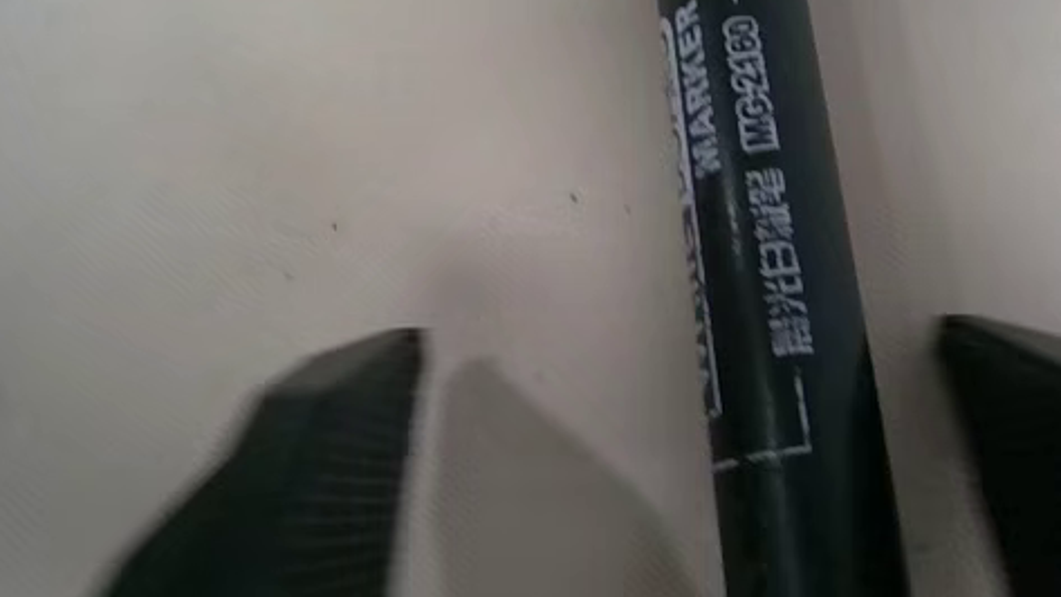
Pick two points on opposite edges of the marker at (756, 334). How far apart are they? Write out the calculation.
True size ~ 1.7 cm
Edges: (697, 343), (862, 320)
Size in the image = sqrt((862 - 697)**2 + (343 - 320)**2) = 167 px
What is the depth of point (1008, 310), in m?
0.104
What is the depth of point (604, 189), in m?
0.115
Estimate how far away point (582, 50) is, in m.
0.121
